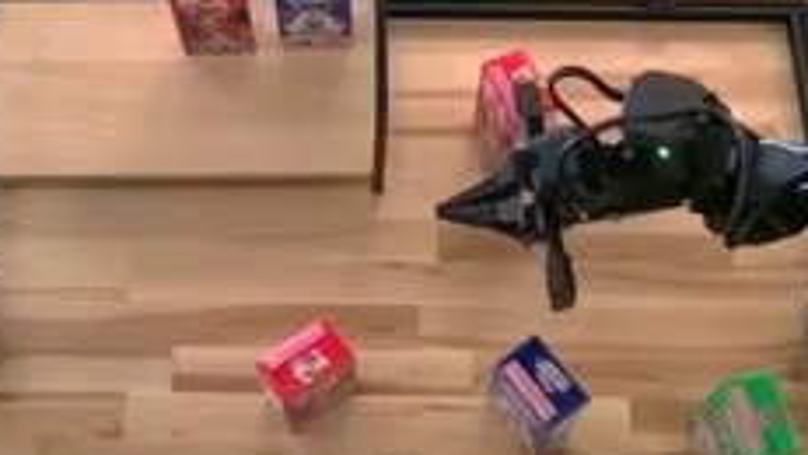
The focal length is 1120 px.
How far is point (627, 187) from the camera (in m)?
0.870
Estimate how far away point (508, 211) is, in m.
0.883
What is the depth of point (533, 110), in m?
0.896
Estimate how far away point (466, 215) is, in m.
0.899
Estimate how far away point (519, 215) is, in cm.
87.3
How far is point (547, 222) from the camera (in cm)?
87.7
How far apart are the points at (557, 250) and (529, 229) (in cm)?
3.4
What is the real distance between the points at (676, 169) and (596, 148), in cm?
7.0
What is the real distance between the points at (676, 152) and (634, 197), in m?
0.077
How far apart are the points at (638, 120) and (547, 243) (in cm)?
13.4
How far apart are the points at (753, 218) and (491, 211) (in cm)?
20.0
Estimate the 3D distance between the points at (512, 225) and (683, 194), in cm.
13.8
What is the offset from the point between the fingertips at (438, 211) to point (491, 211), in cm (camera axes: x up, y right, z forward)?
0.1, 4.1, -2.1
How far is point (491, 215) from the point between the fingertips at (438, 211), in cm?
4.6
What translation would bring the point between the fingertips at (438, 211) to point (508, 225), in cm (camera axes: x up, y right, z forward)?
-1.1, 5.7, 0.0
